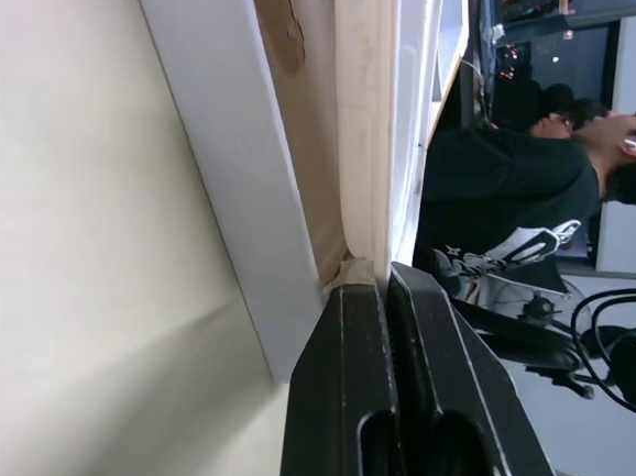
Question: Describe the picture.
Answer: A black gripper is at the edge of a piece of light wood beside white panels, with people, one in a black shirt, and cables in the background, all seen sideways.

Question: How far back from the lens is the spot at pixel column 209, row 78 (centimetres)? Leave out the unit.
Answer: 8.0

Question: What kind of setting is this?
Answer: An indoor room with a window

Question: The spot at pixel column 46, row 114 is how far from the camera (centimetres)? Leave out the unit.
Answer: 7.2

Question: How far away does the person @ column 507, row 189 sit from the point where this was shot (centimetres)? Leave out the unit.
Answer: 90.7

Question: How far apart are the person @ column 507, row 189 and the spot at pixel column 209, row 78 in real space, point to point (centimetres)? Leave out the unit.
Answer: 93.2

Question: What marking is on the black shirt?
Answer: The black shirt has a white graphic printed on it.

